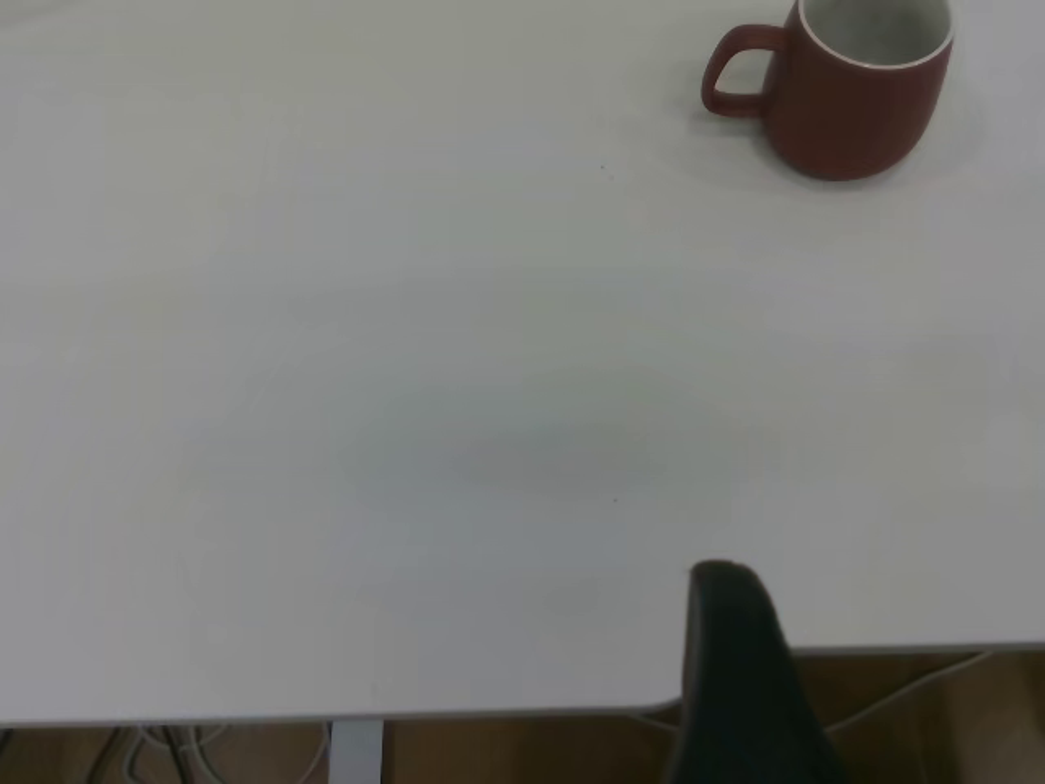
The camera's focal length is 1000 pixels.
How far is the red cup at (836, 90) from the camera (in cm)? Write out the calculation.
Physical size ≈ 12.0 cm
Opposite edges: (701, 90), (941, 90)
Apparent size = 941 - 701 = 240 px
Depth = focal length * physical size / apparent size = 1000 * 12.0 / 240 = 50.0 cm
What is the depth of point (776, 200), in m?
0.527
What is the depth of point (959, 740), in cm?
103.9
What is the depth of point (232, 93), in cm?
56.5
